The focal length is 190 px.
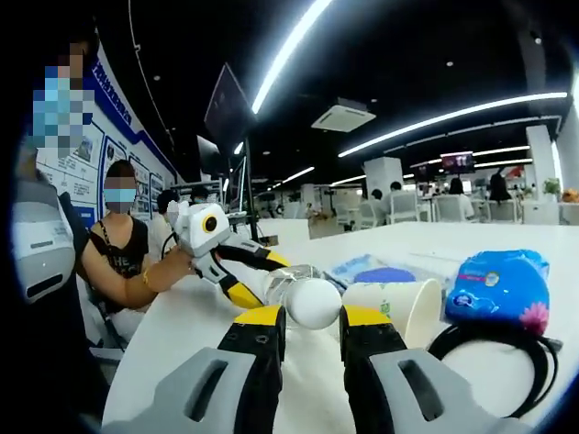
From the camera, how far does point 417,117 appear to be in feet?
10.312

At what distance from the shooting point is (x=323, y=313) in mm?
105

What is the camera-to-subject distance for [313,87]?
2.611m

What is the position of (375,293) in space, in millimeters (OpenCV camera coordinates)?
(75, 67, 150)

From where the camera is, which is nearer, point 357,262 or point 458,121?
point 357,262

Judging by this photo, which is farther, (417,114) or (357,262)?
(417,114)

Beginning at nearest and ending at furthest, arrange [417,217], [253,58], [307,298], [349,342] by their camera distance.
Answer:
[349,342]
[307,298]
[253,58]
[417,217]

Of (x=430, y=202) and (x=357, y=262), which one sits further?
(x=430, y=202)

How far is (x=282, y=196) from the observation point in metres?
5.309

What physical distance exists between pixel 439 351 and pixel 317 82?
323.7 centimetres

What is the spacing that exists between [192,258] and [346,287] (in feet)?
0.818

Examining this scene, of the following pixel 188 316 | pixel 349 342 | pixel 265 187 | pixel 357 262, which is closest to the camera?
pixel 349 342

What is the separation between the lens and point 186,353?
6.09 inches

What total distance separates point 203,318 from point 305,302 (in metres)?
0.215

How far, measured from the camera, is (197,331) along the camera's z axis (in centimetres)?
20.4

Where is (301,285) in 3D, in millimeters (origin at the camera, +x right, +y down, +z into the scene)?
(7, 42, 115)

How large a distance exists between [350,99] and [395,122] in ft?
4.589

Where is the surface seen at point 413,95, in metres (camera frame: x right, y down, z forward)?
(2.141, -2.203, 2.456)

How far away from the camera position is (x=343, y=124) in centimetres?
350.0

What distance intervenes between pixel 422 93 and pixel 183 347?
397.9 centimetres

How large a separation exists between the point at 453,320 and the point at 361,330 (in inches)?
6.49

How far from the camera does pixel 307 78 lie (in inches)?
93.45

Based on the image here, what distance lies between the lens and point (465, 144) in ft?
10.848
